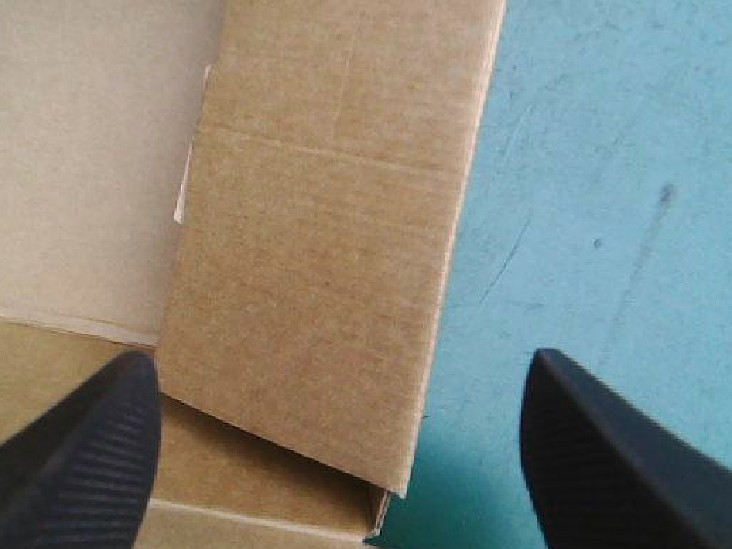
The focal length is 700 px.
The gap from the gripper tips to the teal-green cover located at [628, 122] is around 243 mm.
